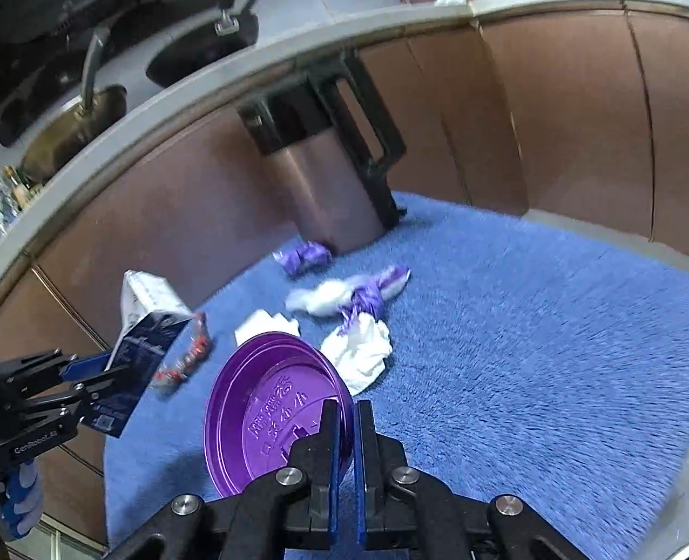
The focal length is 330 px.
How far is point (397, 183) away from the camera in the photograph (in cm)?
70.4

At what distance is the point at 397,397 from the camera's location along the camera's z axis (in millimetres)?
230

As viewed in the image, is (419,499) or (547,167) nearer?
(419,499)

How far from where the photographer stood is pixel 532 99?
2.395ft

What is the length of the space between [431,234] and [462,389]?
8.91 inches

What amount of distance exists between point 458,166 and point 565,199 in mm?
397

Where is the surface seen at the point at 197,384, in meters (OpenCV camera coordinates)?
(-0.176, 0.120, 0.355)

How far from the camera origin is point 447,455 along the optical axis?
0.578ft

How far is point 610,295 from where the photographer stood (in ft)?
0.680

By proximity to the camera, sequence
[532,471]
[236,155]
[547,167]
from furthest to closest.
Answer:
1. [547,167]
2. [236,155]
3. [532,471]

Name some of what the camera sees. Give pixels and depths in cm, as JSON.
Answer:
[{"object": "purple plastic lid", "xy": [269, 411], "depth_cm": 14.5}]

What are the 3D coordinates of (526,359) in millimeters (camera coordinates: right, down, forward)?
(128, 53, 205)

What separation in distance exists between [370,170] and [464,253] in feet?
0.517

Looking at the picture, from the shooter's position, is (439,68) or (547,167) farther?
(547,167)

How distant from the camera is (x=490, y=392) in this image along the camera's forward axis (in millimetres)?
198

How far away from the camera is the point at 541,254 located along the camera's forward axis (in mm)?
282

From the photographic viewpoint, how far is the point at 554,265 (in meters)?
0.264

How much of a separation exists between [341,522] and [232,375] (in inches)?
4.55
